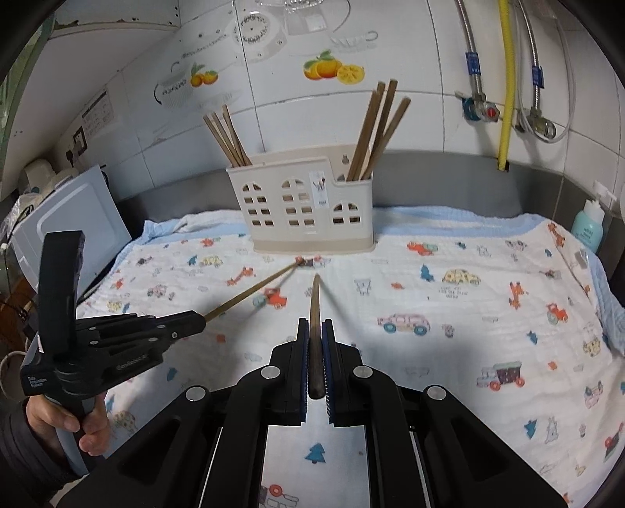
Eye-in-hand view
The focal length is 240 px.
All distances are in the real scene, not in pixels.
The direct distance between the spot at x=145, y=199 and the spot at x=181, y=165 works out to 15 centimeters.
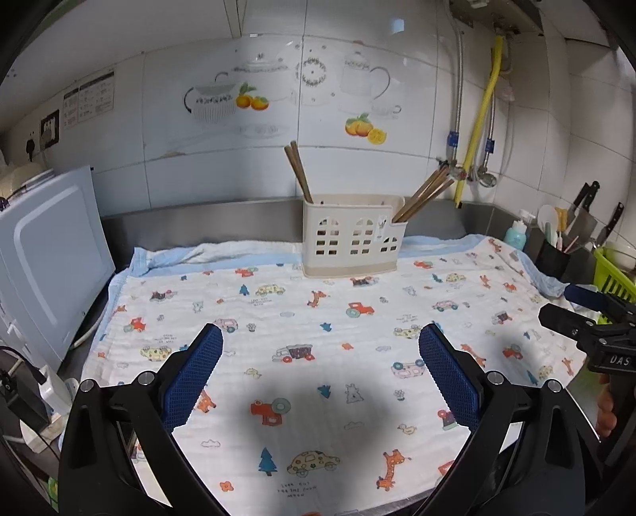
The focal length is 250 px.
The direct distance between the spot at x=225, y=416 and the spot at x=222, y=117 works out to 49 centimeters.
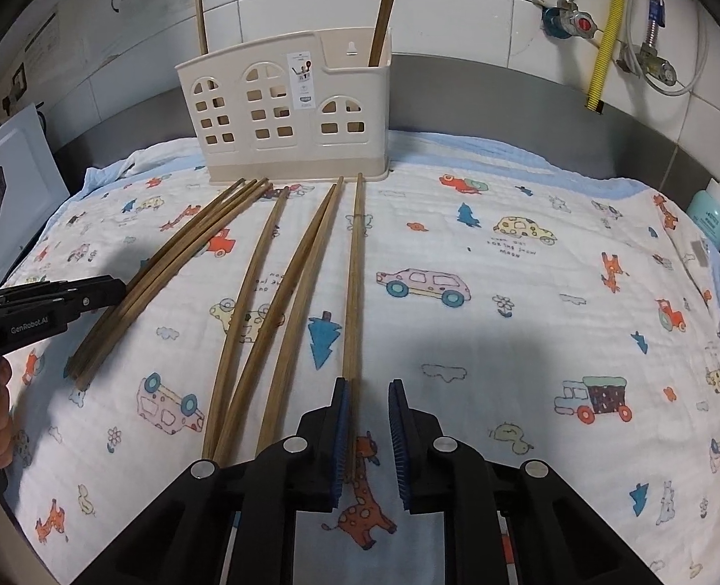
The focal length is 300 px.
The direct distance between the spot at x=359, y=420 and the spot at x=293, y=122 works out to 23 centimeters.
